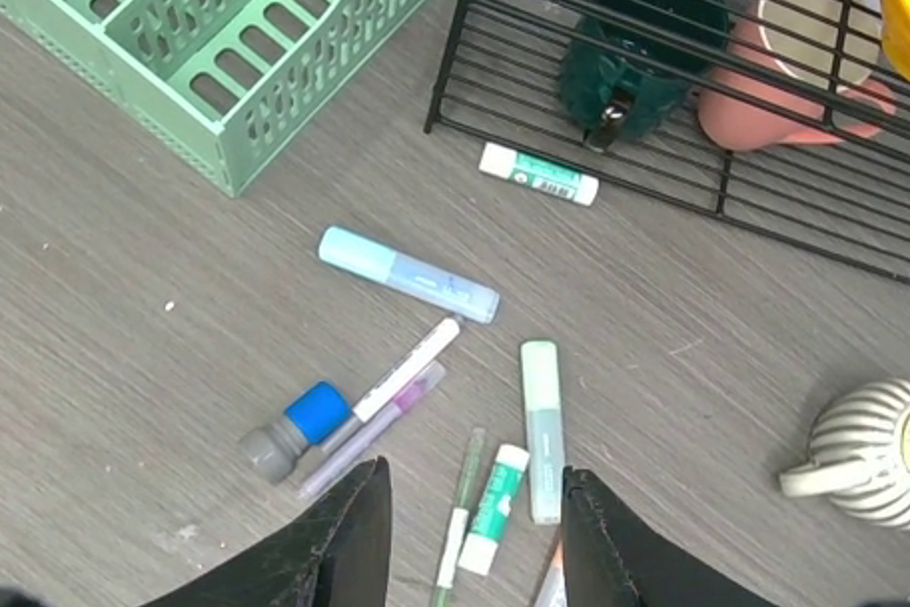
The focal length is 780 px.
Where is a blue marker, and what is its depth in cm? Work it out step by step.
Position in the image: (348, 250)
Edges: (321, 240), (495, 310)
Span in the image = sqrt((495 - 321)^2 + (310 - 240)^2) = 188 px
Real span: about 11.8 cm
Depth = focal length * real span / span in the image = 780 * 11.8 / 188 = 49.0 cm
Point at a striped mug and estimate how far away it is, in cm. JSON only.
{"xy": [897, 448], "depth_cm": 48.1}
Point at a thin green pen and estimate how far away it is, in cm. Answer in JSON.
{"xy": [457, 524], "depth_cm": 48.6}
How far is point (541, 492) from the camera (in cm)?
49.3
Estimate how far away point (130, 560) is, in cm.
45.0
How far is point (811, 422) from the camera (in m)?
0.556
